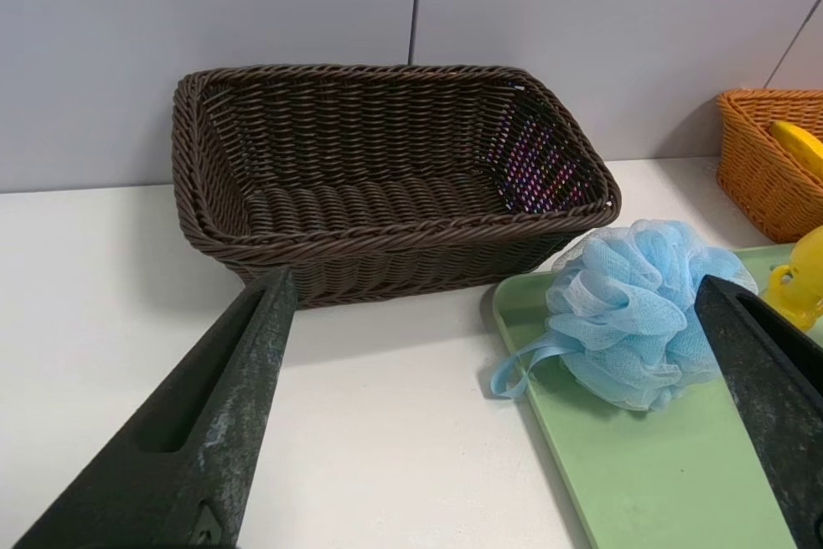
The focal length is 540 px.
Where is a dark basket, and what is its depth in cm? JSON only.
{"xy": [399, 178], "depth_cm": 50.2}
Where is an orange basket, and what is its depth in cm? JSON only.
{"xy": [790, 204], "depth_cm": 50.5}
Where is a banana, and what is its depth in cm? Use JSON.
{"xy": [812, 153], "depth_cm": 57.6}
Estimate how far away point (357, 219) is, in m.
0.459
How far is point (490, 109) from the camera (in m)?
0.489
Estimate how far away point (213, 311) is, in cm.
39.0
